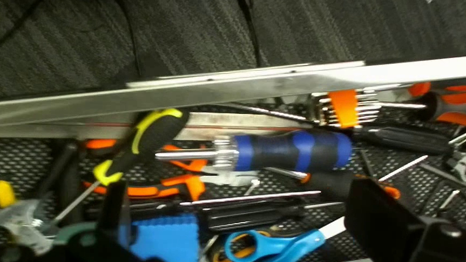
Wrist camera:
**What would a ruler say the handle @ (313, 149) is, lengthwise? In meters, please.**
0.122 m

**Am I right that the handle @ (313, 149) is wider than 0.08 m? Return a boolean.**
false

**camera to the handle @ (313, 149) distance pls
In meters, please.**
0.409 m

